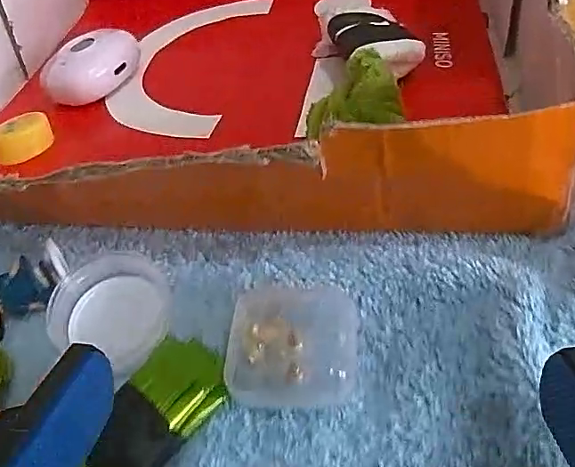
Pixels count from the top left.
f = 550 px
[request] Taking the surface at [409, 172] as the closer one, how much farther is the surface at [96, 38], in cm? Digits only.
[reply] 10.9
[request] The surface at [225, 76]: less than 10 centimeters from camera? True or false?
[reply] false
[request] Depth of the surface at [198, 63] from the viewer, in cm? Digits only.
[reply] 26.0
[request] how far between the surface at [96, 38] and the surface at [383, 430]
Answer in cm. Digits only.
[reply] 22.1
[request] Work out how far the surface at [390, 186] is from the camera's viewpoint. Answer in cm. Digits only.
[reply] 14.5
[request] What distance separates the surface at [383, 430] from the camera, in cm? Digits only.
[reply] 13.2
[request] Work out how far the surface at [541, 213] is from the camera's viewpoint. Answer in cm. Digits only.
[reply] 15.3
